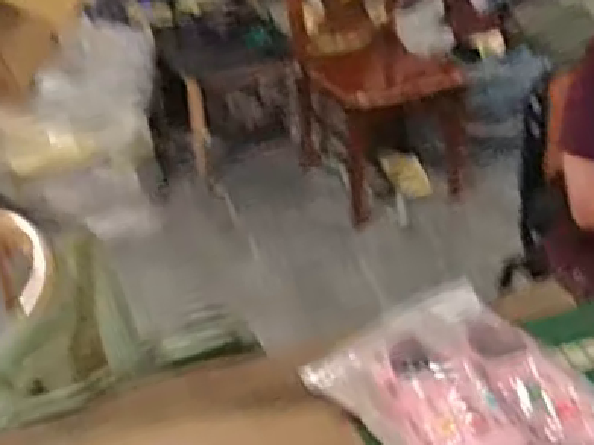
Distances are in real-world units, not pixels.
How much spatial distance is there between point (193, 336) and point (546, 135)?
1060 millimetres

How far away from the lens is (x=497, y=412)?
1.038 meters

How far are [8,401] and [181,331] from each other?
25.3 centimetres

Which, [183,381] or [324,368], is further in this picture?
[183,381]

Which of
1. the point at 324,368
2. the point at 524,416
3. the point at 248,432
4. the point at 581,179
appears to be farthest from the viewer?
the point at 581,179

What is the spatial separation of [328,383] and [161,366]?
10.95 inches

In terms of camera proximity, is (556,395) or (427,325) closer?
(556,395)

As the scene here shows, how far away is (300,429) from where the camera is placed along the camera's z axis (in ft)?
4.173

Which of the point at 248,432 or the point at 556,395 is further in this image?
the point at 248,432

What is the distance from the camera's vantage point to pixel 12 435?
3.958 feet

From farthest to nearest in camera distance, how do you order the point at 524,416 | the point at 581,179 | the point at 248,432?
the point at 581,179, the point at 248,432, the point at 524,416

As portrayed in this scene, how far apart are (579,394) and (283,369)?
43.4 centimetres

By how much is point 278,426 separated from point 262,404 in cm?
3.9

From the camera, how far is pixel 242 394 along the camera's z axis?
128.8 centimetres

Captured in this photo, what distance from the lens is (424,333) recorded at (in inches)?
46.02

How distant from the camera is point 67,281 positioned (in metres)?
1.410

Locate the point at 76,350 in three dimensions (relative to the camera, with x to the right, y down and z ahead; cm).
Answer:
(-35.1, 20.5, 143.2)

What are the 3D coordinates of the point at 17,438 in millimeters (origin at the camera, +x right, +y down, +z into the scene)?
(-376, 292, 1208)

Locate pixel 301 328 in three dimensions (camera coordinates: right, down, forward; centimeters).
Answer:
(1.5, 33.7, 280.1)

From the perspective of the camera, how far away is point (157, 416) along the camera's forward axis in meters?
1.269

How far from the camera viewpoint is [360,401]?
113.1cm

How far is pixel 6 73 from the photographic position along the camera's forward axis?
2.810 m

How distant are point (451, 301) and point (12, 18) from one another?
1.918 m
